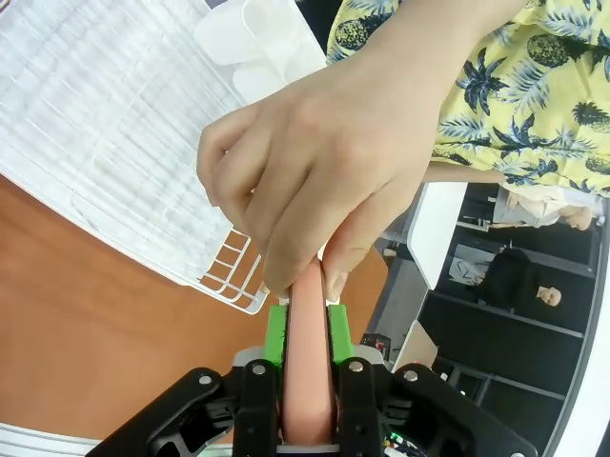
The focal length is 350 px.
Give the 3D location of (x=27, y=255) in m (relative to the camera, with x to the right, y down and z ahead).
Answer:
(-0.297, 0.023, 0.285)

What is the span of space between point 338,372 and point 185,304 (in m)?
0.419

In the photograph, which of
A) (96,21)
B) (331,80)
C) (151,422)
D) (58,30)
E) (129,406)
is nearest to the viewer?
(151,422)

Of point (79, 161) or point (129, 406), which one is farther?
point (129, 406)

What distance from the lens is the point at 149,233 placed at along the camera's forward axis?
412mm

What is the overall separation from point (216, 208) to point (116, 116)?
0.665ft

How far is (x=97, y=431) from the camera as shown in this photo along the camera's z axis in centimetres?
37.9

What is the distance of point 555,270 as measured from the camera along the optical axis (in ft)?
12.804

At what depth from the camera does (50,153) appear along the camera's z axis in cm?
28.7

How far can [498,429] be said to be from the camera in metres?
0.073

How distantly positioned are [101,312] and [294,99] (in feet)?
1.206

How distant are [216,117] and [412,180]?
1.184 ft

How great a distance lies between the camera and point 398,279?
365.7 centimetres

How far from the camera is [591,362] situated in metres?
2.865

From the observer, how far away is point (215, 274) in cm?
52.1

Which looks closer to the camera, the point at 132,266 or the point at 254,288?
the point at 132,266

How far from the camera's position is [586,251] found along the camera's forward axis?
3.716 metres

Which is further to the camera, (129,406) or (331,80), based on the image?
(129,406)

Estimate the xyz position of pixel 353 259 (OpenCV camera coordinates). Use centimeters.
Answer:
(2.6, 1.4, 18.4)

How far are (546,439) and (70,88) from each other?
15.674ft

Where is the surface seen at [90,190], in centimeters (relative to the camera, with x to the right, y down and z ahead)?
(-24.1, -4.8, 33.6)

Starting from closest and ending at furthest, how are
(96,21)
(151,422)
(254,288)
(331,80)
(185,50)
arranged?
1. (151,422)
2. (331,80)
3. (96,21)
4. (185,50)
5. (254,288)

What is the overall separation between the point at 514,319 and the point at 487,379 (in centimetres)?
86.7
